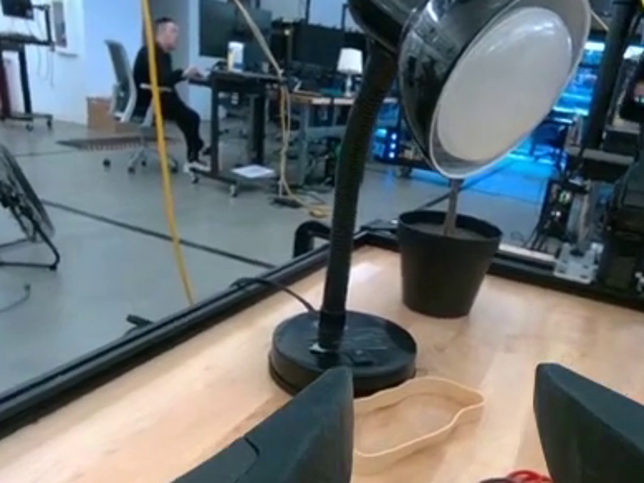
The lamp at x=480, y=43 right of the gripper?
Yes

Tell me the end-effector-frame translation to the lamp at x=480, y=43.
3.6 centimetres to the right, then 8.1 centimetres up, then 21.2 centimetres forward

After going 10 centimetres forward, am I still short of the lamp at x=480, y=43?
Yes

